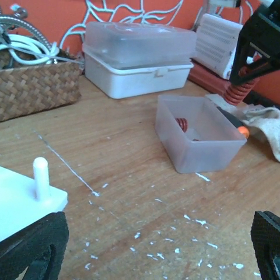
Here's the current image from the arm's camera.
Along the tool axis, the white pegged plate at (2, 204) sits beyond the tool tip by 117 millimetres.
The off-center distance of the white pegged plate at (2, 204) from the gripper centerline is 170 millimetres to the left.
